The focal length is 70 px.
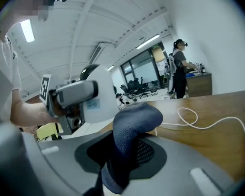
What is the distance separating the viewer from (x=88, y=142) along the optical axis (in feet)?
0.195

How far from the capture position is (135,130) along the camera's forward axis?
7.5 cm

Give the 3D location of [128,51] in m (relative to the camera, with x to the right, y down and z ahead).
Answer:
(0.364, -2.894, 3.596)

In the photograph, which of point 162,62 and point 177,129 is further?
point 162,62

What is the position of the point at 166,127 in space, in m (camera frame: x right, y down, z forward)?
(0.168, 0.113, 0.207)

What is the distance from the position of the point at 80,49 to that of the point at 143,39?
301.3 centimetres

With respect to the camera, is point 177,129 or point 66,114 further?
point 177,129

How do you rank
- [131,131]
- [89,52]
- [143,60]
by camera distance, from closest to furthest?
[131,131] → [89,52] → [143,60]

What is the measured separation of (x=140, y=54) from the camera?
3.743 meters

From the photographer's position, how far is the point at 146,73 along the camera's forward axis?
13.219 ft

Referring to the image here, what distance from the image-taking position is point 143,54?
3.630 metres

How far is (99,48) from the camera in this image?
2109 mm

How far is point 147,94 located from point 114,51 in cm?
293.6

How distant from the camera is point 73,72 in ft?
11.221

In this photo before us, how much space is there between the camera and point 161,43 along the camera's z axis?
2.617 metres

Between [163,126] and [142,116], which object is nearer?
[142,116]

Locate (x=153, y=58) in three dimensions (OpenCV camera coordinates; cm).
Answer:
(182.6, -233.6, 333.3)

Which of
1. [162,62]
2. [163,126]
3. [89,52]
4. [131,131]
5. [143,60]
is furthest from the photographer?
[143,60]

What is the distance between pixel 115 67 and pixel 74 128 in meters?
5.607

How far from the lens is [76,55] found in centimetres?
220.0

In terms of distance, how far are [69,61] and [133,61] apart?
3.910 metres

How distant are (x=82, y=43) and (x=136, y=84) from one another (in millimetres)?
3104

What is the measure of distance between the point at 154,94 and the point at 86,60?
3.957 metres
